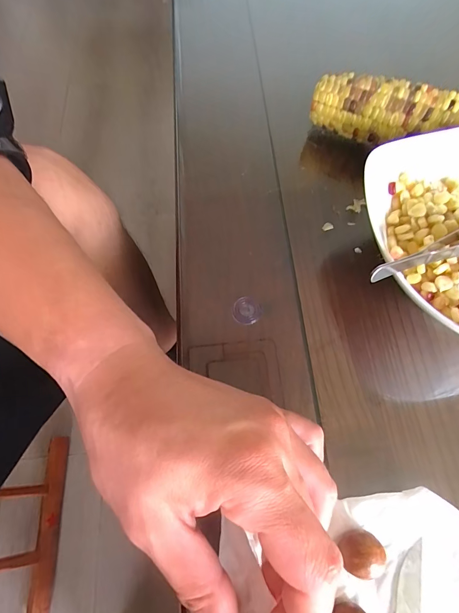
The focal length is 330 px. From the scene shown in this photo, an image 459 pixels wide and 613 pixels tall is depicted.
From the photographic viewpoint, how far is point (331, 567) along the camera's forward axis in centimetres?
10.7

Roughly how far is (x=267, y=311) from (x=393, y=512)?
0.152 meters

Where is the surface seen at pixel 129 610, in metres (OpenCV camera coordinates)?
(-0.178, 0.542, 0.543)

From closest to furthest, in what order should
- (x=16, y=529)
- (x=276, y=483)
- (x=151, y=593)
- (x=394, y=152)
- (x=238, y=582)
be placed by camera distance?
(x=276, y=483)
(x=238, y=582)
(x=394, y=152)
(x=151, y=593)
(x=16, y=529)

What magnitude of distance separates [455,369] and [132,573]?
0.668 metres

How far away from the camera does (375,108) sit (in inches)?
11.29

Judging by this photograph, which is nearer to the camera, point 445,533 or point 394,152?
point 445,533

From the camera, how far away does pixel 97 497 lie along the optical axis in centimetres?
64.4

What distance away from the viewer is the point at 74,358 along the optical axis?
148 mm

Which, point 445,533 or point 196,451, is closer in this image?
point 196,451

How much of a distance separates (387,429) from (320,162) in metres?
0.271

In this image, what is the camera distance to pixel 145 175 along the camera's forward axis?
992 mm

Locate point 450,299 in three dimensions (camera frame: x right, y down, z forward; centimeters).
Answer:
(15.1, -0.4, 21.8)

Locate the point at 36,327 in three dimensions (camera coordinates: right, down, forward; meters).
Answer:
(-0.091, 0.011, 0.155)

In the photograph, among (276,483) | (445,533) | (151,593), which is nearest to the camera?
(276,483)

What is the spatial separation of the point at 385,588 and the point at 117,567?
24.45 inches

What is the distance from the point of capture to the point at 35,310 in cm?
15.8

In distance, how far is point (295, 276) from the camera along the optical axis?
0.876 feet

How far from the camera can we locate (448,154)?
10.23 inches

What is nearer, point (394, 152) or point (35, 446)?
point (394, 152)

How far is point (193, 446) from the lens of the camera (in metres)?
0.119

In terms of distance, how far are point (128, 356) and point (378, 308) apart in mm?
196

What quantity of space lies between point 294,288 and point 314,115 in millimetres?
172
